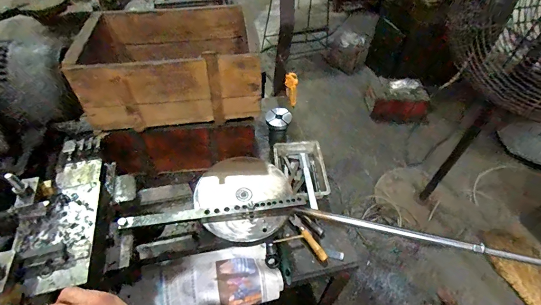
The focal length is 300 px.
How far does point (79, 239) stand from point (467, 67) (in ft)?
7.914

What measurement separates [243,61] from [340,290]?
1109 millimetres

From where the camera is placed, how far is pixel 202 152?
0.754 meters

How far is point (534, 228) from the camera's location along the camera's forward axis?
5.332 ft

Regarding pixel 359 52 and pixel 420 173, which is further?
pixel 359 52

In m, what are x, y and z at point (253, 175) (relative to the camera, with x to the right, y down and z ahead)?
(-0.035, 0.047, 0.619)

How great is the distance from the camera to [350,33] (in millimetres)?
2596

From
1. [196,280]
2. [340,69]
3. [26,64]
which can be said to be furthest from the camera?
[340,69]

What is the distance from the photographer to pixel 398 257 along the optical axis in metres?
1.416

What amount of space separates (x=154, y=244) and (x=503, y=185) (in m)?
2.129

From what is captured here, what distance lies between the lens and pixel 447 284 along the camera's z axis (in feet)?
4.228

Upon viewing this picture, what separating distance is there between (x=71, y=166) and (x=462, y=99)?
7.631 feet

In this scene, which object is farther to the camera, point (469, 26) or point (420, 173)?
point (469, 26)

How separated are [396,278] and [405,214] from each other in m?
0.310

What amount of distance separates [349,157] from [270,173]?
1381 millimetres

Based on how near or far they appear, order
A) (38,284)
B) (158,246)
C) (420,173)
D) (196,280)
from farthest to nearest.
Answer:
1. (420,173)
2. (196,280)
3. (158,246)
4. (38,284)

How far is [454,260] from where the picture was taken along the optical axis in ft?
4.351

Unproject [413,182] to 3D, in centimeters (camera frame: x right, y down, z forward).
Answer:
(81.4, 17.2, 171.2)

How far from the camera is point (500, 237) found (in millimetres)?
1511

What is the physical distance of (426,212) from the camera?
1612mm

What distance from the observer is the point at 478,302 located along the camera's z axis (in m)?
1.218

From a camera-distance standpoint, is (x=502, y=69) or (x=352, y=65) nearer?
(x=502, y=69)

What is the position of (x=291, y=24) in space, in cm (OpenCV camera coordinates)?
(16.5, -102.4, 240.2)
